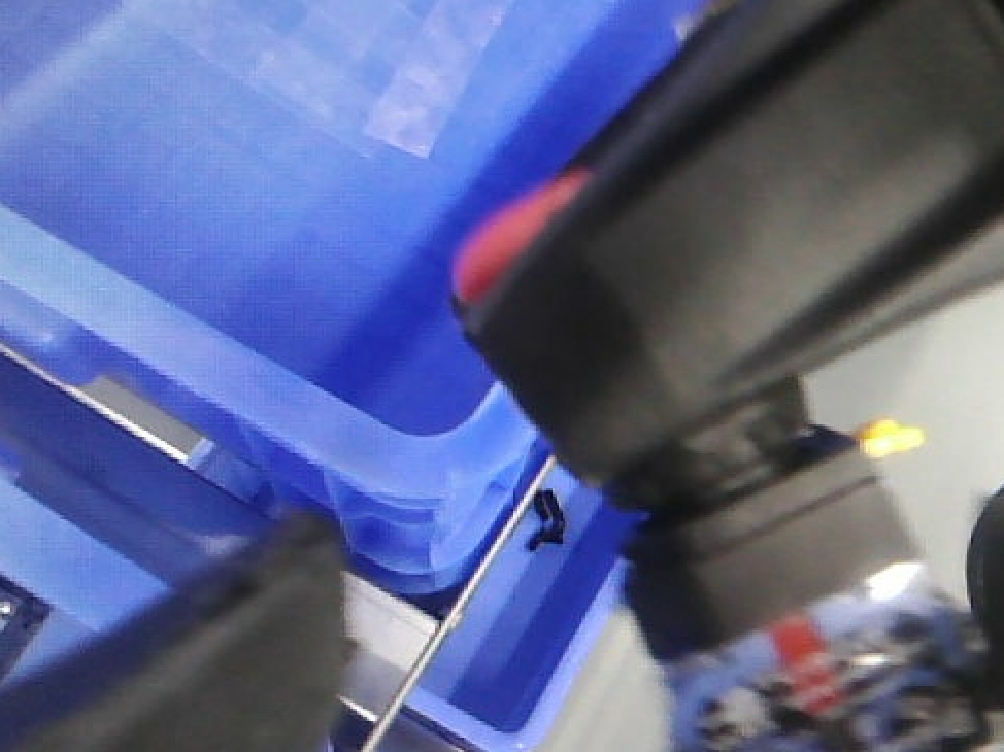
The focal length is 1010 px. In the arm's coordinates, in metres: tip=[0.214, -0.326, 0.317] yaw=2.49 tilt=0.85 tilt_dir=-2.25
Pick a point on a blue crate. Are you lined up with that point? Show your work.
Blue crate: pixel (266, 99)
Where the gripper would land if lowered vertically: (645, 654)
Gap right in the picture ≈ -0.159 m
Gap up in the picture ≈ 0.278 m
Picture right, in the arm's axes = (cos(yaw), sin(yaw)) = (cos(2.49), sin(2.49)) = (-0.795, 0.606)
Picture up, in the arm's axes = (-sin(yaw), cos(yaw)) = (-0.606, -0.795)
Move = gap right × picture right + gap up × picture up = -0.159 × (-0.795, 0.606) + 0.278 × (-0.606, -0.795) = (-0.042, -0.317) m
New position = tip + move = (0.214, -0.326) + (-0.042, -0.317) = (0.172, -0.643) m
Length of the move = √((-0.042)² + (-0.317)²) = 0.320 m
Lined up (within 0.02 m)? 0.320 ≥ 0.02, so no
